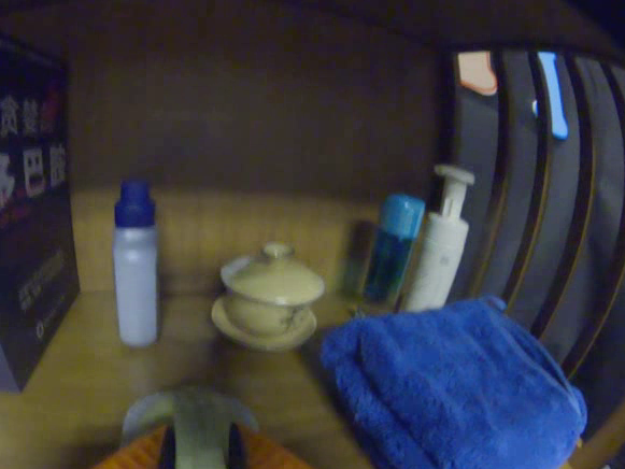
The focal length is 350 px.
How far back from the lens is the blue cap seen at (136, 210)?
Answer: 0.203 metres
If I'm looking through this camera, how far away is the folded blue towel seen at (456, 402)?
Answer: 0.152 metres
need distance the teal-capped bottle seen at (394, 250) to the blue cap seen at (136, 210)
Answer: 0.219 metres
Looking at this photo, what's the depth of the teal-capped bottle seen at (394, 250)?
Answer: 0.316 metres
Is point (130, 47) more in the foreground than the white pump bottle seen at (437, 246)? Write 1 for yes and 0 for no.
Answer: 1
